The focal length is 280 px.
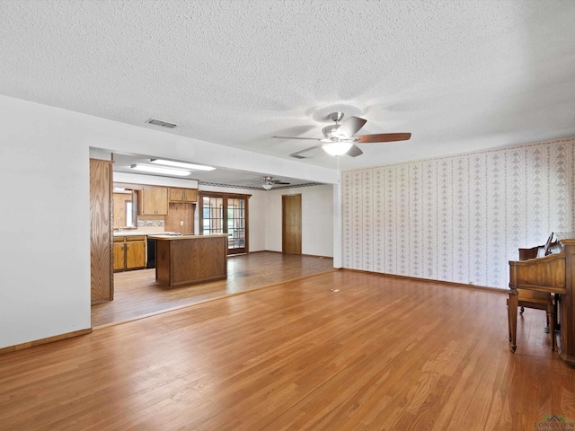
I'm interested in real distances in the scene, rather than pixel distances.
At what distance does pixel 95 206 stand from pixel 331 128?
11.7 ft

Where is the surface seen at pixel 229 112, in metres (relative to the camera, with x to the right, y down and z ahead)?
(-0.64, -1.14, 3.04)

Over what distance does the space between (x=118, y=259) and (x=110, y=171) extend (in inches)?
112

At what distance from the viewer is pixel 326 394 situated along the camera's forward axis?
192 centimetres

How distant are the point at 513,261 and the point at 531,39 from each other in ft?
6.00

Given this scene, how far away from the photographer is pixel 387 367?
2.27 metres

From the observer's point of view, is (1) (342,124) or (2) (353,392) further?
(1) (342,124)

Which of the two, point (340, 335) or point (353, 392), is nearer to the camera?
point (353, 392)

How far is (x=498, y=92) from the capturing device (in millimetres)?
2561

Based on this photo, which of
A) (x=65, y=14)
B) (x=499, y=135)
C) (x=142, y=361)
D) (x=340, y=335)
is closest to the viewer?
(x=65, y=14)

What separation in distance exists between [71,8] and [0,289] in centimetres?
258

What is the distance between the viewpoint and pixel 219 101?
2.78m

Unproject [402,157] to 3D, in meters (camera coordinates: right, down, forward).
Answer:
(2.21, -1.11, 5.26)

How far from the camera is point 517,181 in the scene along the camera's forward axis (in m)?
4.45

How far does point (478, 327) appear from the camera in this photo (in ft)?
10.2

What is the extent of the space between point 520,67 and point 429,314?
2777 millimetres

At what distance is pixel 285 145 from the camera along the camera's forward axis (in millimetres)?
4379

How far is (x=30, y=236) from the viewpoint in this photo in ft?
8.91

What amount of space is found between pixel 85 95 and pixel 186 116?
927 mm

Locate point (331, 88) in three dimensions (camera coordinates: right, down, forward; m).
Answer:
(0.39, -1.13, 2.45)

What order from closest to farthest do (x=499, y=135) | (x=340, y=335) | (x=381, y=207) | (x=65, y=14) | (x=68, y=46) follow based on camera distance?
(x=65, y=14) < (x=68, y=46) < (x=340, y=335) < (x=499, y=135) < (x=381, y=207)

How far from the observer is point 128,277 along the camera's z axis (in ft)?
18.7
